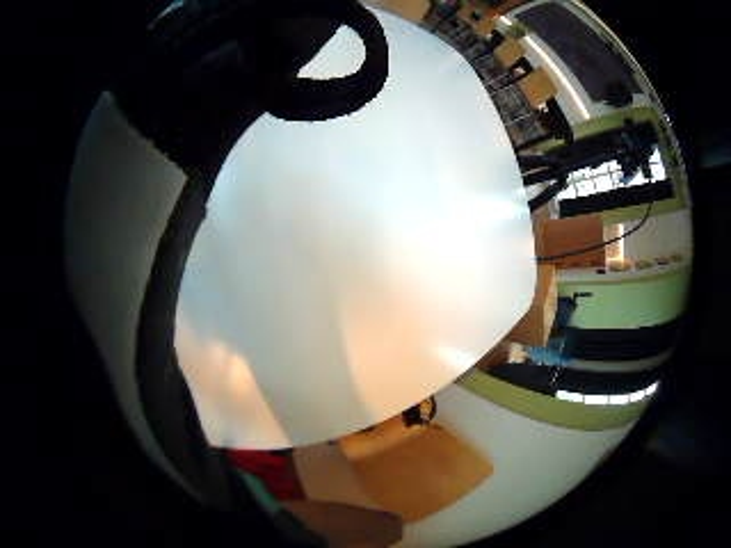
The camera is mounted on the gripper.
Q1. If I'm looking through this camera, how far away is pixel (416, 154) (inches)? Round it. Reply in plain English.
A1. The scene depth at pixel (416, 154) is 5 inches.

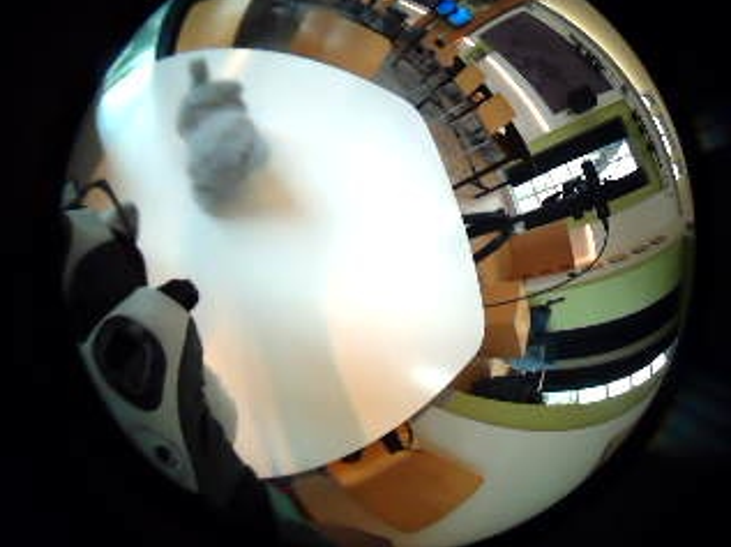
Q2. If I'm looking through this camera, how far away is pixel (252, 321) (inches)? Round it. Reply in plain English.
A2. The scene depth at pixel (252, 321) is 6 inches.

